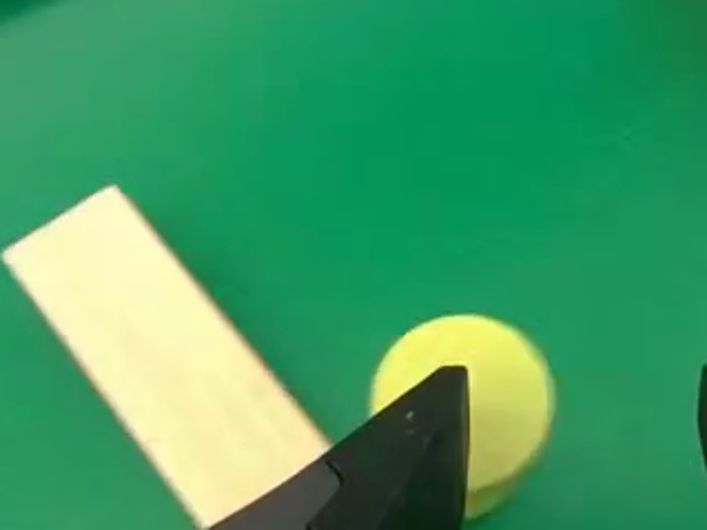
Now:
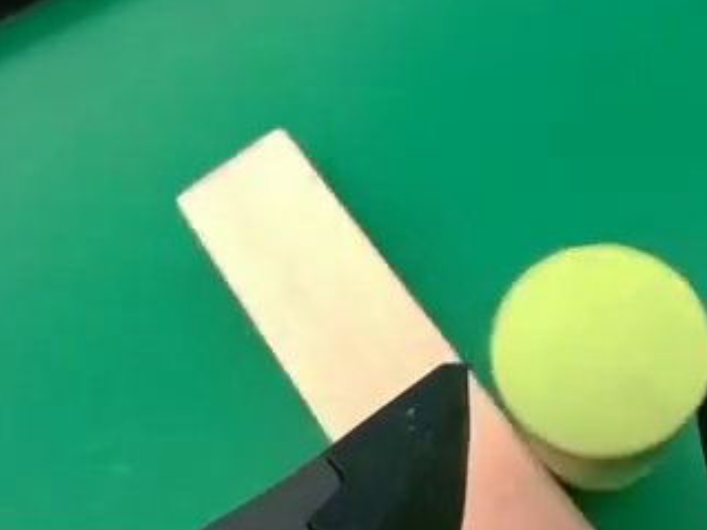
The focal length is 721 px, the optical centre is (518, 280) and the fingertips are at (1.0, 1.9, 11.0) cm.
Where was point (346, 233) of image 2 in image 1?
[179, 287]
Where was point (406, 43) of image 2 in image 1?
[234, 106]
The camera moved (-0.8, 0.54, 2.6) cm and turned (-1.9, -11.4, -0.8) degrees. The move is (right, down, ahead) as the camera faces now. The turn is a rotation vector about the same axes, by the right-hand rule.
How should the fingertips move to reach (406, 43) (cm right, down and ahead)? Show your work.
Same point in image 1: (234, 106)
Lens distortion: small
Without the rotation = (234, 106) rotated by (1.9, 11.4, 0.8) degrees = (390, 88)
Shift in y = 88 − 43 = 45 px
Pixels from centre = 88 − 280 = -192 px
Depth = (focal length × move down − pixels from centre × move ahead) ÷ shift = (721 × 0.54 − (-192) × 2.6) ÷ 45 = (389.34 − (-499.2)) ÷ 45 = 888.54 ÷ 45 = 19.7 cm
Right of the camera = (x − centre x) × depth ÷ focal length = (406 − 518) × 19.7 ÷ 721 = -3.1 cm
Down from the camera = (y − centre y) × depth ÷ focal length = (43 − 280) × 19.7 ÷ 721 = -6.5 cm
From the fingertips = (right, down, depth) − fingertips = (-3.1, -6.5, 19.7) − (1.0, 1.9, 11.0) = (-4.1, -8.4, 8.7) cm
Would closing now pinch that exact spot? no
